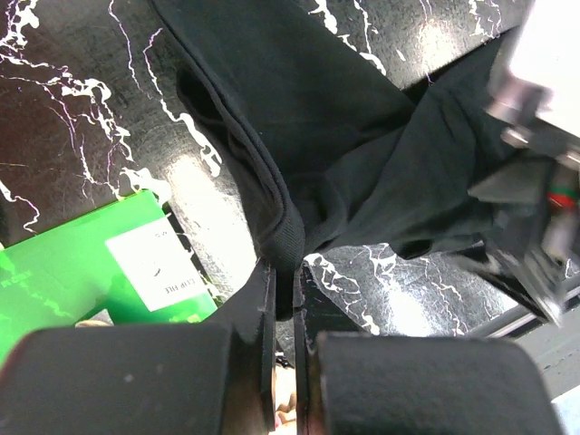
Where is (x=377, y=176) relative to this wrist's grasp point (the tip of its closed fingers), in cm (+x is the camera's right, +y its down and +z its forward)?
(6.7, -5.3, 11.9)

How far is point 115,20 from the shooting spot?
23.4 centimetres

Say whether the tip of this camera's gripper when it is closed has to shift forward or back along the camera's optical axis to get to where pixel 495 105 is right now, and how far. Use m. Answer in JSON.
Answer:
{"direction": "back", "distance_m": 0.027}

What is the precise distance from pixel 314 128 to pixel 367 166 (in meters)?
0.05

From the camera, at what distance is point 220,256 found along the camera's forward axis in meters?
0.30

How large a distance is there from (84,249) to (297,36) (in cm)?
22.8

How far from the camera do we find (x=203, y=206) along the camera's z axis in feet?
0.93

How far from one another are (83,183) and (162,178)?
0.06 meters

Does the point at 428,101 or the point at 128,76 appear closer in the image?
the point at 128,76

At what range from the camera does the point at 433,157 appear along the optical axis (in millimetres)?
270

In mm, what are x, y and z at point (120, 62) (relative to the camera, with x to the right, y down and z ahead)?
(-118, -110, 242)

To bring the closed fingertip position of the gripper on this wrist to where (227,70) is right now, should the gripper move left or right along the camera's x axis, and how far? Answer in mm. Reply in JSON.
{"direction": "left", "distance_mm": 43}

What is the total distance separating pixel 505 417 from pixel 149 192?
27.1 centimetres

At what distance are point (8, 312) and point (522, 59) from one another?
0.37 metres

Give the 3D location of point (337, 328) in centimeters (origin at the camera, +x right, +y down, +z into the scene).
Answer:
(1.0, 2.4, 7.8)

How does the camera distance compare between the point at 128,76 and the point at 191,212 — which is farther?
the point at 191,212

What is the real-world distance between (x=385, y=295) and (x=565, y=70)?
266mm

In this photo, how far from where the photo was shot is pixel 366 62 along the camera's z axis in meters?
0.27

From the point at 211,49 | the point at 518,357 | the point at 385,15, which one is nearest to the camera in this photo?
the point at 518,357

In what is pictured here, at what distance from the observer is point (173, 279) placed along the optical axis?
285mm

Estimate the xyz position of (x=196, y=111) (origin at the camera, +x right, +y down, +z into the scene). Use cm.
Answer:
(-6.8, -7.9, 25.3)

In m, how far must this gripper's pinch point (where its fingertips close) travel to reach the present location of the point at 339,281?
0.19

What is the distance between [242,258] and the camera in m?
0.30

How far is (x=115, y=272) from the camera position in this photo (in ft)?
0.92

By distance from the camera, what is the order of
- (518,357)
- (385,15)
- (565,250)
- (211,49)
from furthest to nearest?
(385,15) → (211,49) → (565,250) → (518,357)

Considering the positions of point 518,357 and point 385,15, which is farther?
point 385,15

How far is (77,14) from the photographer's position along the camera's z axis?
22.9 centimetres
